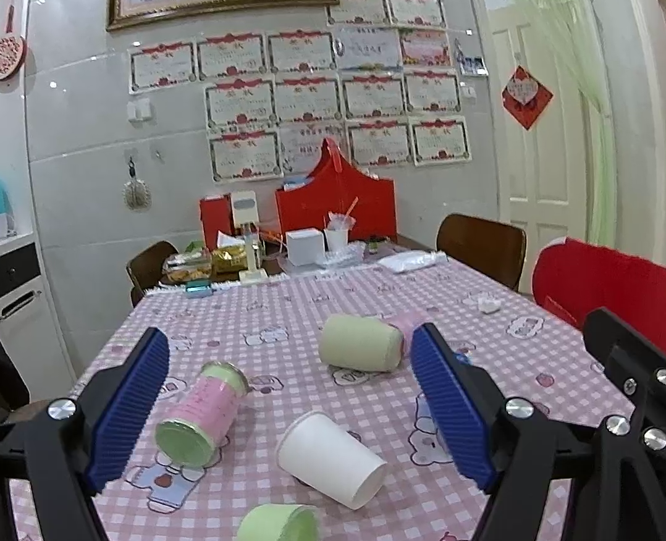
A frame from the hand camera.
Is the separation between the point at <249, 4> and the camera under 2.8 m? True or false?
true

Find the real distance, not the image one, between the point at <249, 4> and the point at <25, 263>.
1.387 m

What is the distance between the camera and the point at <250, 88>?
1.300 m

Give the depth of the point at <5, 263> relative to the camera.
1.027 m

